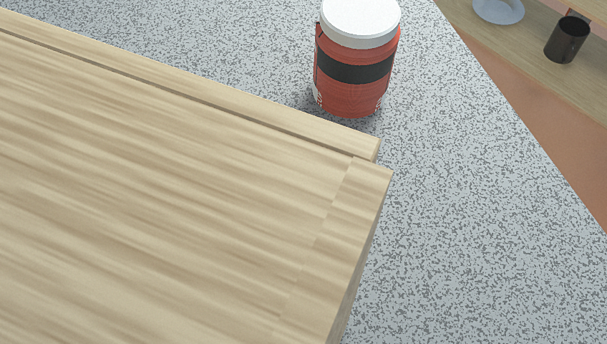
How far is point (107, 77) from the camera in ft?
0.795

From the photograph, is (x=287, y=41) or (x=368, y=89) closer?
(x=368, y=89)

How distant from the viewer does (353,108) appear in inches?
18.89

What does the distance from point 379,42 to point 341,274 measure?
0.895ft

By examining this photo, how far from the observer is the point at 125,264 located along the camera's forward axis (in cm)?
19.3

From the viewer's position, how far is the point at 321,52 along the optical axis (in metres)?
0.445

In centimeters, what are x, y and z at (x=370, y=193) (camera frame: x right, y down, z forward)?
(2.7, 0.9, 21.1)

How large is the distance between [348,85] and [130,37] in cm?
25.0

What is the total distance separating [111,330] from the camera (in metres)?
0.179

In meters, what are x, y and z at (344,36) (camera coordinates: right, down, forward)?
(0.032, -0.107, 0.415)

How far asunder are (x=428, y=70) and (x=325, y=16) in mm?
159

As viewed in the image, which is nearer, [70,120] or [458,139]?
[70,120]

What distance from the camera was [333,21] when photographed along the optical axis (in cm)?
42.0

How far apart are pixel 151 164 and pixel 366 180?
0.089 metres

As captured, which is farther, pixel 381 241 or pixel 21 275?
pixel 381 241

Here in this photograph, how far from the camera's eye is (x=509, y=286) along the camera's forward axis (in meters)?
0.411

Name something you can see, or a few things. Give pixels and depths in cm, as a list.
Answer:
- jar [354, 55]: 42.6 cm

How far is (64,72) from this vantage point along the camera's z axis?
0.798ft
